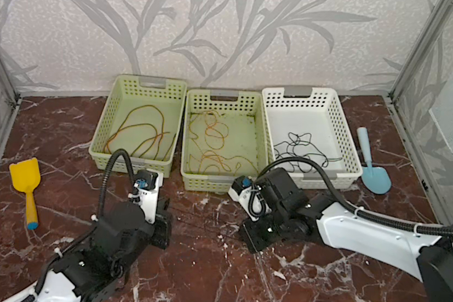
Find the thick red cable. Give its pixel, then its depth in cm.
(107, 147), 109.6 cm
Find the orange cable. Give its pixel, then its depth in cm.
(209, 132), 114.1 cm
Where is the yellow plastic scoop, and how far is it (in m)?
(26, 174), 1.042 m
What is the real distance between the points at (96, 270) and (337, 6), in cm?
88.3
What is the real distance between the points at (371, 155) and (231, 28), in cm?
51.0
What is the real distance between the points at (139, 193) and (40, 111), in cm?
64.3
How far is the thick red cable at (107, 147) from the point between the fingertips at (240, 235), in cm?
43.2
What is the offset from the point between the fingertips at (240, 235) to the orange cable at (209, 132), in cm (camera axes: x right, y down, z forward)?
-5.5, -22.9, 23.9
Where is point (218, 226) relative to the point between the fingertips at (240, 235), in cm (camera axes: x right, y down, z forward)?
-4.4, -0.7, 6.4
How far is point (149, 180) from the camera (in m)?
0.69
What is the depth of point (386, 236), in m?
0.54
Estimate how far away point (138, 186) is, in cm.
68.3
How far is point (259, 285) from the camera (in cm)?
87.2
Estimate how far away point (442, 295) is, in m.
0.46
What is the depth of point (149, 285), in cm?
87.1
